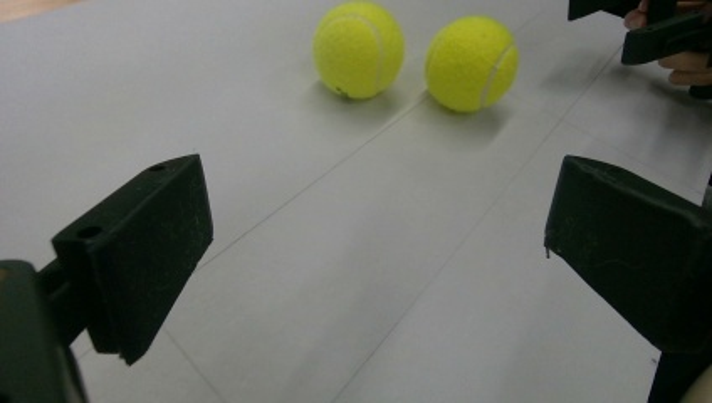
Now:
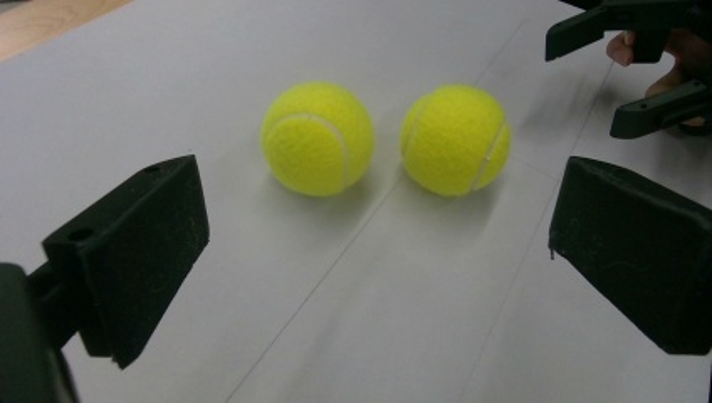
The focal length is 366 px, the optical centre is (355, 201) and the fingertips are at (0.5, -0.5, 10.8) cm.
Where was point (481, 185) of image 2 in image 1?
[489, 98]
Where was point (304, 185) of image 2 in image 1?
[344, 76]
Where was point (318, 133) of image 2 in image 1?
[361, 29]
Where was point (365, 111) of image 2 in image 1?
[399, 27]
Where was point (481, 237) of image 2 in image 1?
[485, 152]
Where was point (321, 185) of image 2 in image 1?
[358, 77]
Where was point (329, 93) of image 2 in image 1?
[373, 5]
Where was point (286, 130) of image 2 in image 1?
[336, 26]
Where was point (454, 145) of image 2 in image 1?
[469, 52]
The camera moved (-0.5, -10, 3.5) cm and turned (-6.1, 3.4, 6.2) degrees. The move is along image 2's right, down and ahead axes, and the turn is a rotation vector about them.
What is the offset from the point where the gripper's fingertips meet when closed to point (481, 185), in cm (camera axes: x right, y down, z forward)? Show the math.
Same point in image 1: (489, 98)
Lens distortion: small
Corrected for the turn = (489, 98) rotated by (6.1, -3.4, -6.2) degrees = (455, 44)
Shift in y = 44 - 185 = -141 px
Pixels from centre = 44 - 201 = -157 px
Depth = (focal length * move down - pixels from centre * move ahead) / shift = (366 * (-10) - (-157) * 3.5) / (-141) = (-3660 - (-549.5)) / (-141) = -3110.5 / (-141) = 22.1 cm
Right of the camera = (x - centre x) * depth / focal length = (481 - 355) * 22.1 / 366 = 7.6 cm
Down from the camera = (y - centre y) * depth / focal length = (185 - 201) * 22.1 / 366 = -1.0 cm
From the fingertips = (right, down, depth) - fingertips = (7.6, -1.0, 22.1) - (0.5, -0.5, 10.8) = (7.1, -0.5, 11.3) cm
Between the fingers? no
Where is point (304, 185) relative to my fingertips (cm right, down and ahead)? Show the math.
Same point in image 1: (344, 76)
Lens distortion: small
Corrected for the turn = (344, 76) rotated by (6.1, -3.4, -6.2) degrees = (305, 33)
Shift in y = 33 - 185 = -152 px
Pixels from centre = 33 - 201 = -168 px
Depth = (focal length * move down - pixels from centre * move ahead) / shift = (366 * (-10) - (-168) * 3.5) / (-152) = (-3660 - (-588)) / (-152) = -3072 / (-152) = 20.2 cm
Right of the camera = (x - centre x) * depth / focal length = (304 - 355) * 20.2 / 366 = -2.8 cm
Down from the camera = (y - centre y) * depth / focal length = (185 - 201) * 20.2 / 366 = -0.9 cm
From the fingertips = (right, down, depth) - fingertips = (-2.8, -0.9, 20.2) - (0.5, -0.5, 10.8) = (-3.3, -0.4, 9.4) cm
Between the fingers? no
